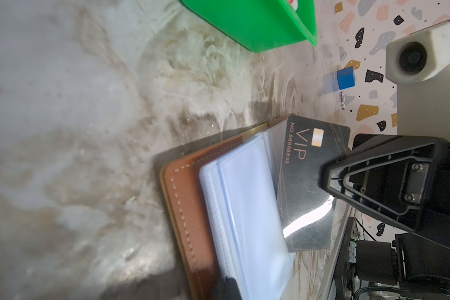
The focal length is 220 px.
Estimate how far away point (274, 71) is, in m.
0.186
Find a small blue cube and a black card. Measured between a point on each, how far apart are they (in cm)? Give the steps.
Small blue cube: at (346, 81), depth ≈ 46.6 cm
Black card: at (316, 141), depth ≈ 14.7 cm
Offset in the image plane ≈ 25.6 cm
Depth offset = 46.6 - 14.7 = 31.9 cm
Total distance = √(offset in the image plane² + depth offset²) = √(25.6² + 31.9²) = 40.9 cm
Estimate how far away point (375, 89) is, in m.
0.575
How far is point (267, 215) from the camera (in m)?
0.127
